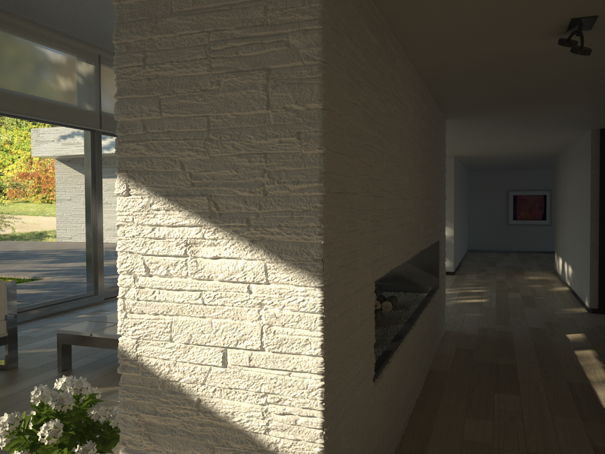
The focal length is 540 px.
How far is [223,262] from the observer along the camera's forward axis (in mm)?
1586

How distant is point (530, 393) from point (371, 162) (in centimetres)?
217

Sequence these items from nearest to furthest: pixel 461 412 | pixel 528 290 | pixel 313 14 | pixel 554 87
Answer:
pixel 313 14 < pixel 461 412 < pixel 554 87 < pixel 528 290

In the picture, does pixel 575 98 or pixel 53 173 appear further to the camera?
pixel 53 173

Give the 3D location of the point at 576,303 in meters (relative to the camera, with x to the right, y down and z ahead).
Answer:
(3.20, 0.90, 6.30)

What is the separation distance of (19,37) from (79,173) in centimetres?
156

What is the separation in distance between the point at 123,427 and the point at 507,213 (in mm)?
12323

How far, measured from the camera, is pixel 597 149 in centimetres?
566

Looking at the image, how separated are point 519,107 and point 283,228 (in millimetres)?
3470

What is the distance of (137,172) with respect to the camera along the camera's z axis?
1.68 meters

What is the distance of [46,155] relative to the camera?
18.9ft

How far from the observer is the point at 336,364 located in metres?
1.59

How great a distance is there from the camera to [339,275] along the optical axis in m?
1.61

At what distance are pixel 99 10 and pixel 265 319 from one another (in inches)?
184

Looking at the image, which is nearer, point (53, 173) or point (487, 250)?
point (53, 173)

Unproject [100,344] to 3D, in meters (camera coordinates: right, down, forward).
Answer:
(-1.39, 0.80, 3.69)

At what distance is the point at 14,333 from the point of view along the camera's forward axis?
3909 mm

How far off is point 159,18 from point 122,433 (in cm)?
131

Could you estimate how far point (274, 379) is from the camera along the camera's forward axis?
5.06ft

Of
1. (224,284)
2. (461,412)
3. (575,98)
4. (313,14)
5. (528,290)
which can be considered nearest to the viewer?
(313,14)

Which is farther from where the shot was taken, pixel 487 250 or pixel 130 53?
pixel 487 250

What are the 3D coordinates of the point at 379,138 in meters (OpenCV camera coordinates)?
(0.31, -0.36, 2.19)

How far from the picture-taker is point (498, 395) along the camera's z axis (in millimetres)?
3327
